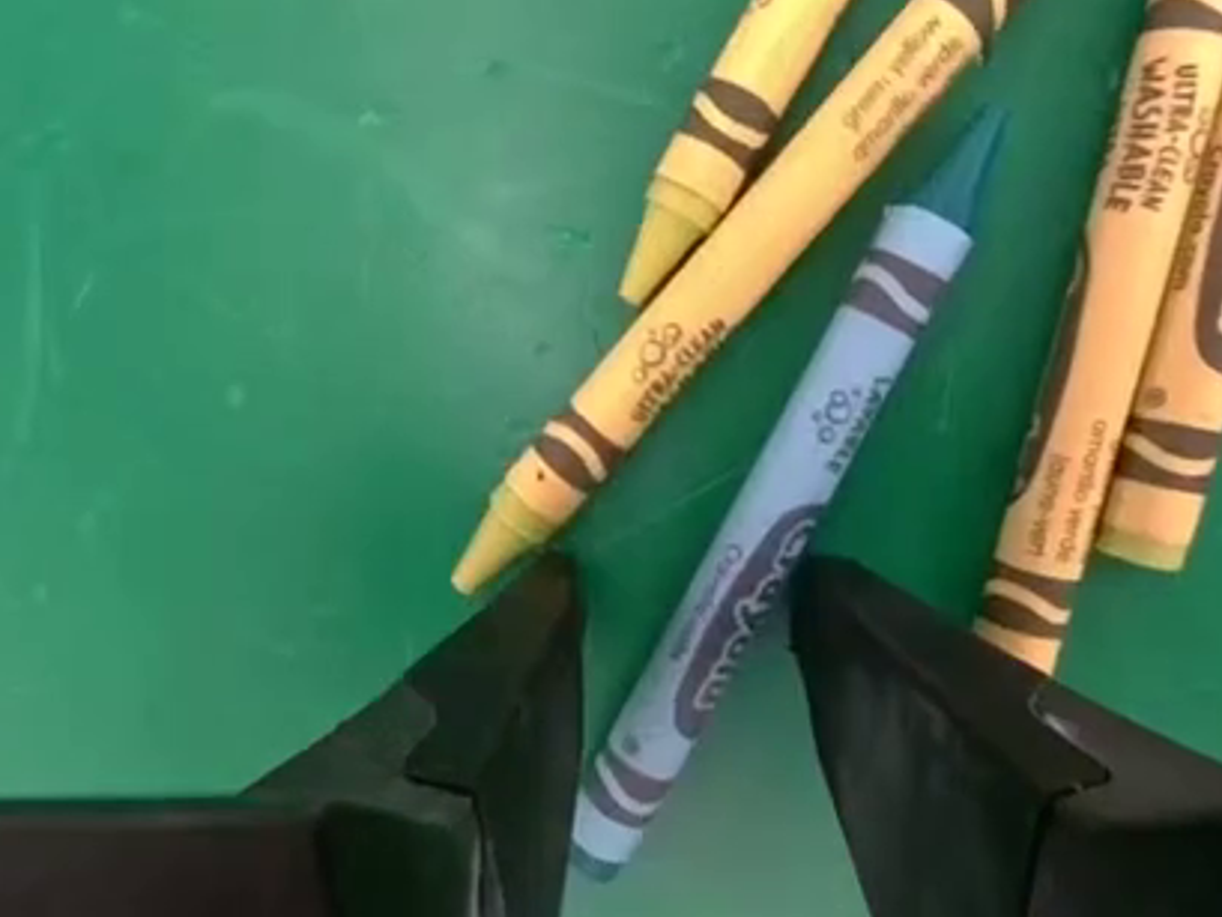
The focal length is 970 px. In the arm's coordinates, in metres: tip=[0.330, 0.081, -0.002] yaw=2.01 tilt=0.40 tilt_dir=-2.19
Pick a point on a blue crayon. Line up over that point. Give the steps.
Blue crayon: at (790, 536)
Spot straight below the gripper: (692, 605)
Error right in the image: about 0.011 m
Error up in the image: about 0.008 m
Image right, in the arm's axes = (cos(yaw), sin(yaw)) = (cos(2.01), sin(2.01)) = (-0.425, 0.905)
Image up, in the arm's axes = (-sin(yaw), cos(yaw)) = (-0.905, -0.425)
Move = error right * image right + error up * image up = 0.011 * (-0.425, 0.905) + 0.008 * (-0.905, -0.425) = (-0.012, 0.007) m
Target = tip + move = (0.330, 0.081) + (-0.012, 0.007) = (0.318, 0.088) m
Distance to move = sqrt((-0.012)^2 + 0.007^2) = 0.014 m
Lined up to begin with (within 0.02 m)? 0.014 < 0.02, so yes
